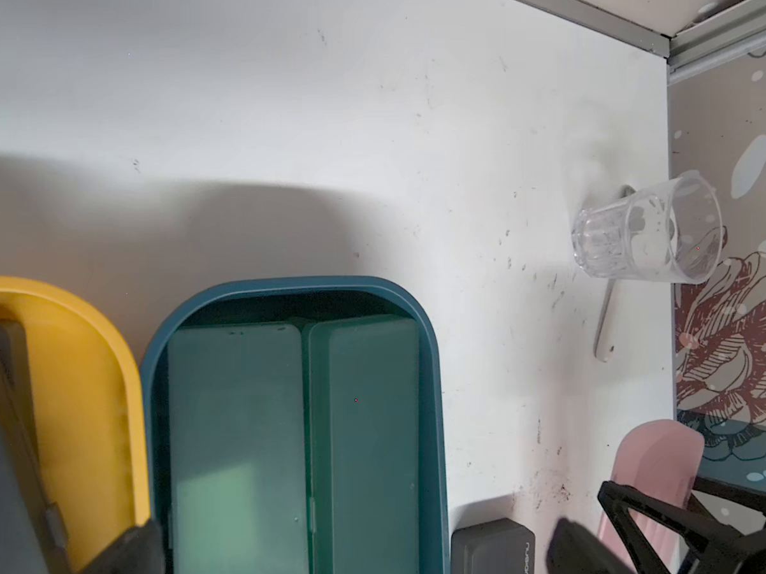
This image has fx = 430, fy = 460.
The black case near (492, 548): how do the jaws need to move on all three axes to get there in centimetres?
10.7 cm right, then 22.4 cm down, then 15.3 cm forward.
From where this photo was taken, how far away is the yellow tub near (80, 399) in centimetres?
22.7 cm.
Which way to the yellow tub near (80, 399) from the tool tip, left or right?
Left.
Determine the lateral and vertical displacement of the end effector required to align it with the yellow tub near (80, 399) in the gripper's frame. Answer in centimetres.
14.6 cm left, then 5.9 cm down.
